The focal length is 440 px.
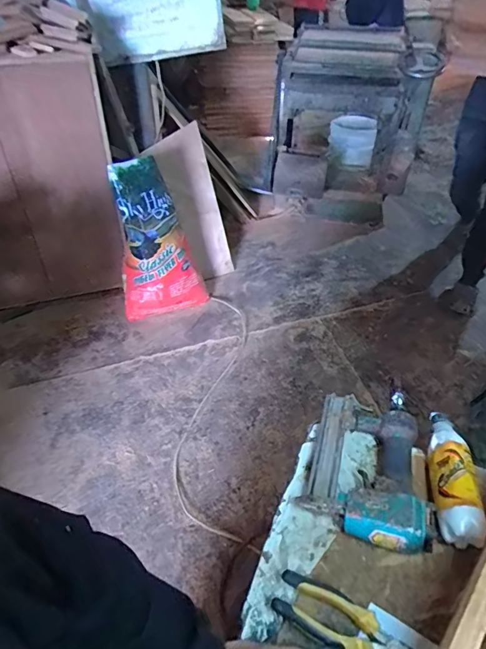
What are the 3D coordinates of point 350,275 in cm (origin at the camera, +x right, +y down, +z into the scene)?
(56.4, -25.8, 230.9)

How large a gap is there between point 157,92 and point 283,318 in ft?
4.351

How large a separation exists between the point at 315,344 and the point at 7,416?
1328mm

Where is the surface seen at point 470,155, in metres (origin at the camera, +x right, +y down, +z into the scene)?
(1.066, -0.790, 2.056)

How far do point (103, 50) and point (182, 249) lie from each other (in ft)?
2.947

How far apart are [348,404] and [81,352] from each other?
154.2 centimetres

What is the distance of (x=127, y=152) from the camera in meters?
2.199

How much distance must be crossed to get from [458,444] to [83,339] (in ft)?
5.744

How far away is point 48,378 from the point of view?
5.931ft

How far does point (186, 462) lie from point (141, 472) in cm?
15.6

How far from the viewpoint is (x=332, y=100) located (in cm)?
232.7

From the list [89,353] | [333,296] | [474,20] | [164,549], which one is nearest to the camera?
[164,549]

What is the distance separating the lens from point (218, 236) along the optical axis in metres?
2.288

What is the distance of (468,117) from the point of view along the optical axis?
193.9 centimetres

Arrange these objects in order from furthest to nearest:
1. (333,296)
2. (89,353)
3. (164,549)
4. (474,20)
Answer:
(333,296), (89,353), (474,20), (164,549)

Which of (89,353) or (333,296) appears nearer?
(89,353)

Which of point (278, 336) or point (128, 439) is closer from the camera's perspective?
point (128, 439)

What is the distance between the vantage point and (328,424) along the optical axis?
69.1cm

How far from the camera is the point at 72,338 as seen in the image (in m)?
2.024

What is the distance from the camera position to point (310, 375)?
1789 millimetres

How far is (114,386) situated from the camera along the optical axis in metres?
1.778

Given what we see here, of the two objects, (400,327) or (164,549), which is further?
(400,327)

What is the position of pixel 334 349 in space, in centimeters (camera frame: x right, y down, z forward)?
(39.8, 10.7, 190.5)
